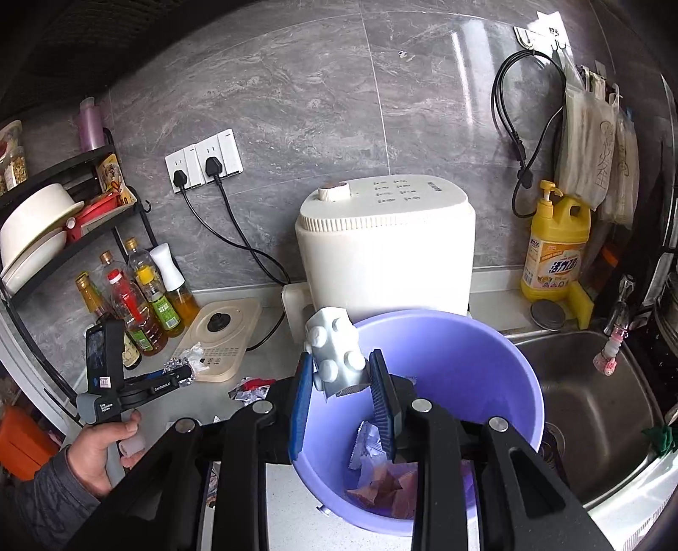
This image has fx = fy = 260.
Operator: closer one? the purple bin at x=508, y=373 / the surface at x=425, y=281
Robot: The purple bin at x=508, y=373
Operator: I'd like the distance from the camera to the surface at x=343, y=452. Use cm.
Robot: 24 centimeters
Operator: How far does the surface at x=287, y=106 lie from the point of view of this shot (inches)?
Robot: 14 inches
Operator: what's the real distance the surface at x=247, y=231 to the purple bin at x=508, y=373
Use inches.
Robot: 19 inches
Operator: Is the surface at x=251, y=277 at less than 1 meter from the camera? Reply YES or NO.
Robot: YES
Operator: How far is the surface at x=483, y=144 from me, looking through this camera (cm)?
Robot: 34 centimeters
